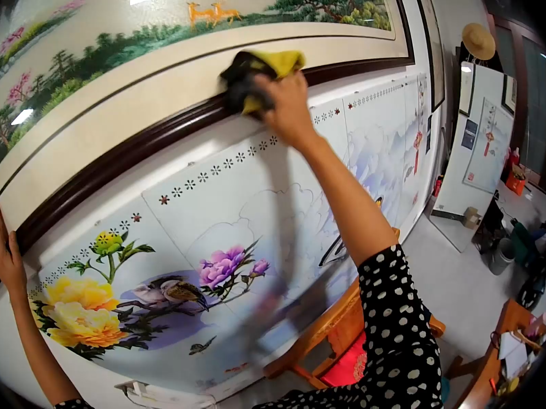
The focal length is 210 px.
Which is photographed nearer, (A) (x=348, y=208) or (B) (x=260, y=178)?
(A) (x=348, y=208)

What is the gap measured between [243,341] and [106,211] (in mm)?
652

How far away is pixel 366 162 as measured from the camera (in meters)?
0.648

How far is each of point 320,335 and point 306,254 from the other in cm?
25.7

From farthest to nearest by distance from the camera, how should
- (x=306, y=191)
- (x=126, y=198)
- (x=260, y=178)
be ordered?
(x=306, y=191), (x=260, y=178), (x=126, y=198)

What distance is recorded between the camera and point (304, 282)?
0.715 m

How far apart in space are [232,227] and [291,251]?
22.7 centimetres

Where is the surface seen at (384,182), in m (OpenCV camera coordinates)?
(0.480, -0.088, 0.811)

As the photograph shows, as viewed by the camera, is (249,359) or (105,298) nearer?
(105,298)

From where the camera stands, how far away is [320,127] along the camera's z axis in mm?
459

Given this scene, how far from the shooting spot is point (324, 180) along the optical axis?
0.322 m

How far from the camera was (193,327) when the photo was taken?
475 millimetres

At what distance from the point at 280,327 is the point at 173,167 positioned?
2.538 ft

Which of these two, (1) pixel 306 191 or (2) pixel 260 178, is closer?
(2) pixel 260 178

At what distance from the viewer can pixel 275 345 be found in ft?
2.675

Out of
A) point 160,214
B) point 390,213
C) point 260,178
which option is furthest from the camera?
point 390,213

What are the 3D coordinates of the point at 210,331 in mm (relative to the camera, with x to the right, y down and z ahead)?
(-180, 383, 522)

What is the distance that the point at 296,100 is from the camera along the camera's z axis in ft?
0.997

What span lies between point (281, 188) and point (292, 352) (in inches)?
16.31

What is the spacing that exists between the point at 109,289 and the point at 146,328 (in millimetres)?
164

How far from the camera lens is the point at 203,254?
410 mm

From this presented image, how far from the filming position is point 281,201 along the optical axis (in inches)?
18.80

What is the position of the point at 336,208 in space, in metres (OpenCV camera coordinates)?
(0.100, 0.008, 0.322)
